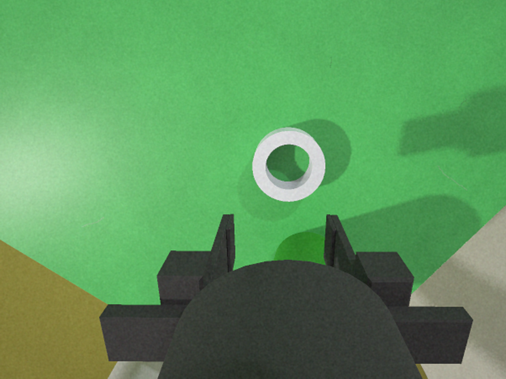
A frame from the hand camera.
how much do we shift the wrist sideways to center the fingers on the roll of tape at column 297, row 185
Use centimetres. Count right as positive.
1.4
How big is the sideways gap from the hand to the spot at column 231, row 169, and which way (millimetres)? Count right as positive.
-34
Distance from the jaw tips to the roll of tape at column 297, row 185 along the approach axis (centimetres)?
8.2
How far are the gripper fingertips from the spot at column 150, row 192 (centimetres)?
13.8
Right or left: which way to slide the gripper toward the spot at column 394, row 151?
right
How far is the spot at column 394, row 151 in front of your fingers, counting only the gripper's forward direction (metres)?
0.095
